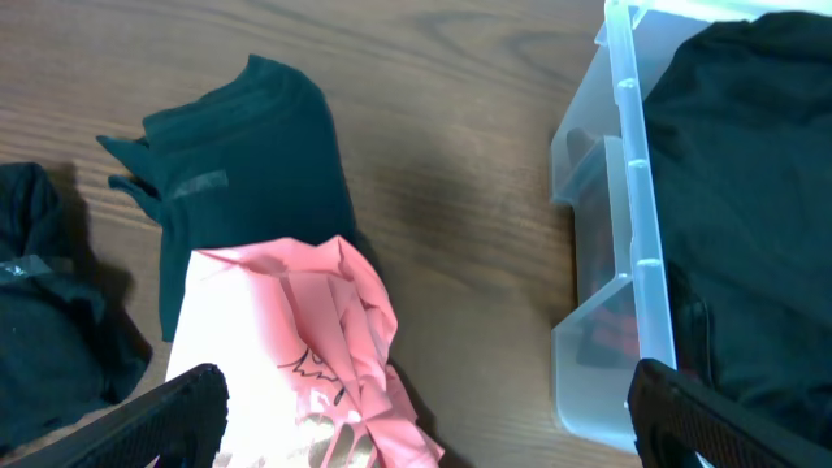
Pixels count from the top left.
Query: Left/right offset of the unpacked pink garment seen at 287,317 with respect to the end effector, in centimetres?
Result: 6.6 left
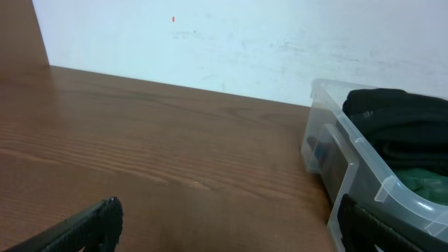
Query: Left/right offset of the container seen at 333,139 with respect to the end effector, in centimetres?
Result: 14.3 right
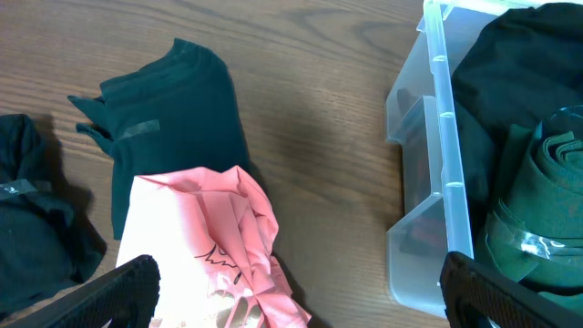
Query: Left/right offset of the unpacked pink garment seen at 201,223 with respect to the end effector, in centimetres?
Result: 6.6 left
